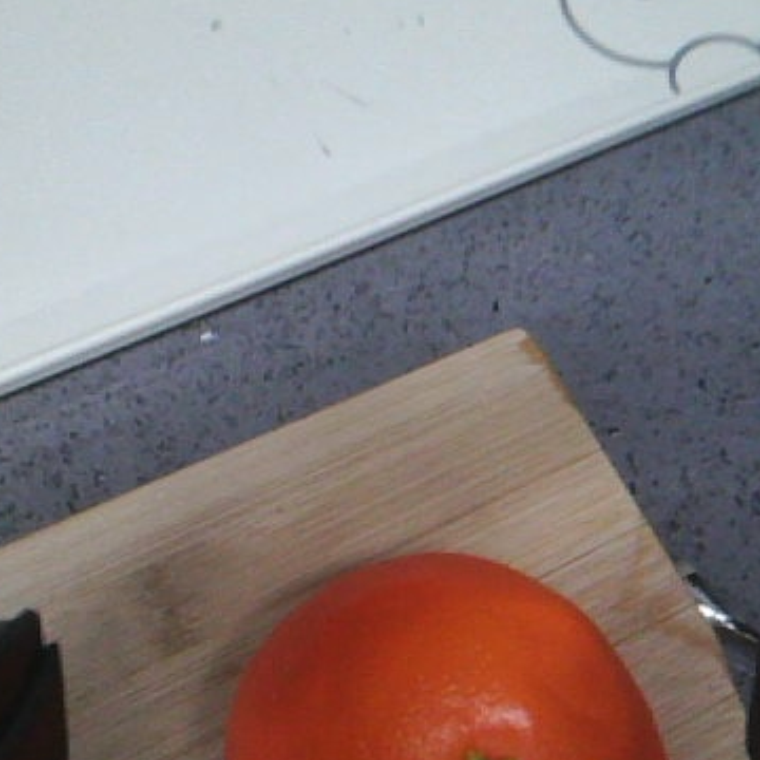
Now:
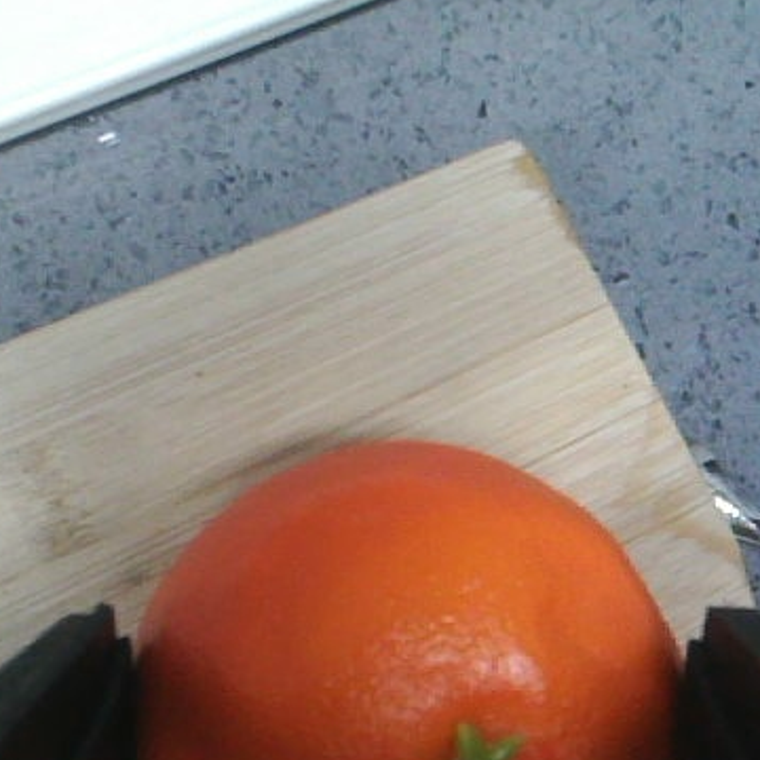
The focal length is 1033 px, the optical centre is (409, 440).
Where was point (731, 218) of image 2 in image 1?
[701, 383]
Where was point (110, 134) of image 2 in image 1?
[209, 333]
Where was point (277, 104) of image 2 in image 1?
[336, 308]
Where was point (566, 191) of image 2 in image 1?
[565, 365]
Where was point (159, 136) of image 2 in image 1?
[246, 334]
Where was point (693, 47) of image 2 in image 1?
[661, 253]
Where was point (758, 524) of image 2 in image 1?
[736, 625]
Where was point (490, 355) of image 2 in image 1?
[508, 491]
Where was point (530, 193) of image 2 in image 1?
[534, 366]
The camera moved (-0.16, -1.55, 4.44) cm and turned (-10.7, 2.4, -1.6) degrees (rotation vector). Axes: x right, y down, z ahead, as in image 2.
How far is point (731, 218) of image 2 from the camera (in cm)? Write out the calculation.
Match in image 1: (701, 383)
Lens distortion: small
Corrected for the turn = (701, 383) rotated by (10.7, -2.4, 1.6) degrees = (666, 195)
Shift in x = 666 − 731 = -65 px
Pixels from centre = 666 − 409 = 257 px
Depth = (focal length × move right − pixels from centre × move ahead) ÷ shift = (1033 × (-0.16) − 257 × 4.44) ÷ (-65) = (-165.28 − 1141.08) ÷ (-65) = -1306.36 ÷ (-65) = 20.1 cm
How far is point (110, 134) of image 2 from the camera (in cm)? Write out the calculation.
Match in image 1: (209, 333)
Lens distortion: small
Corrected for the turn = (209, 333) rotated by (10.7, -2.4, 1.6) degrees = (161, 123)
Shift in x = 161 − 110 = 51 px
Pixels from centre = 161 − 409 = -248 px
Depth = (focal length × move right − pixels from centre × move ahead) ÷ shift = (1033 × (-0.16) − (-248) × 4.44) ÷ 51 = (-165.28 − (-1101.12)) ÷ 51 = 935.84 ÷ 51 = 18.3 cm
